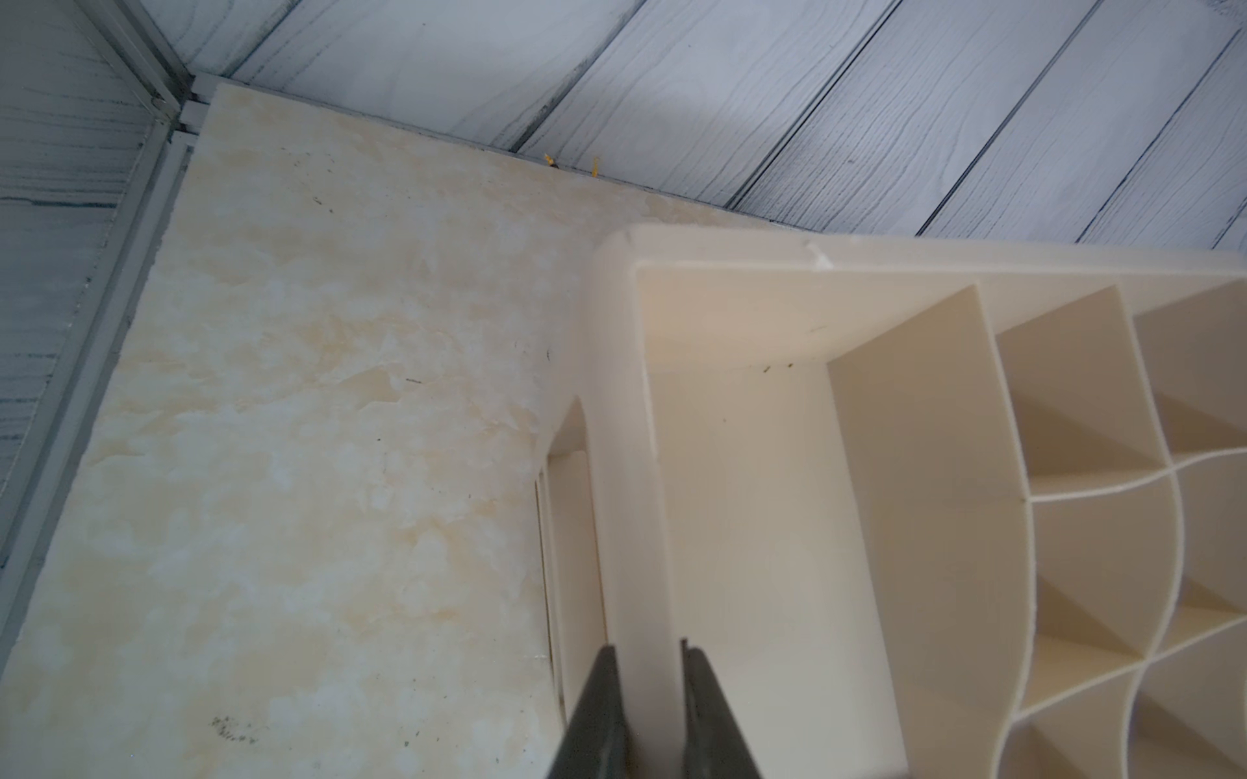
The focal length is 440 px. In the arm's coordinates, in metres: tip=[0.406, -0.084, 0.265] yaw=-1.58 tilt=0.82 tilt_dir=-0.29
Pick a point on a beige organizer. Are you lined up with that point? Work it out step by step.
Beige organizer: pixel (937, 412)
Going straight down, the gripper lands at: (639, 659)
Gap right in the picture ≈ 0.095 m
Gap up in the picture ≈ 0.060 m
Picture right, in the arm's axes = (cos(yaw), sin(yaw)) = (cos(-1.58), sin(-1.58)) = (-0.009, -1.000)
Picture up, in the arm's axes = (-sin(yaw), cos(yaw)) = (1.000, -0.009)
Move = gap right × picture right + gap up × picture up = 0.095 × (-0.009, -1.000) + 0.060 × (1.000, -0.009) = (0.059, -0.096) m
Target = tip + move = (0.406, -0.084) + (0.059, -0.096) = (0.465, -0.180) m
Distance to move = √(0.059² + (-0.096)²) = 0.113 m
Lined up (within 0.02 m)? 0.113 ≥ 0.02, so no
